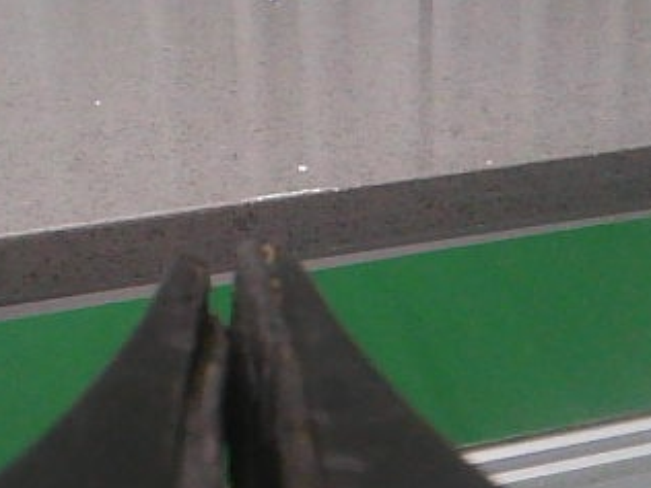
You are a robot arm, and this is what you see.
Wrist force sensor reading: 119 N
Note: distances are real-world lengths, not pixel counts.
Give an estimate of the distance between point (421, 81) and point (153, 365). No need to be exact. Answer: 26in.
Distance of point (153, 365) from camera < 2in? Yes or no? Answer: No.
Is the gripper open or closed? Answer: Closed, or very nearly so
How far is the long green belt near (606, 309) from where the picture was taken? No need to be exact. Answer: 20in.
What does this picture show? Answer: A dark gripper with its two fingers close together is seen over a green band, with a speckled grey surface beyond it.
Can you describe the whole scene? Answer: Two dark, worn gripper fingers rise from the bottom of the view with their tips close together. Behind them a flat green band runs across at a slight slant, with pale metallic-looking strips at the lower right. Beyond the green is a darker grey edge and then a lighter, speckled grey surface with a few bright specks.
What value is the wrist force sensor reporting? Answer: The wrist force sensor reads 119 N.
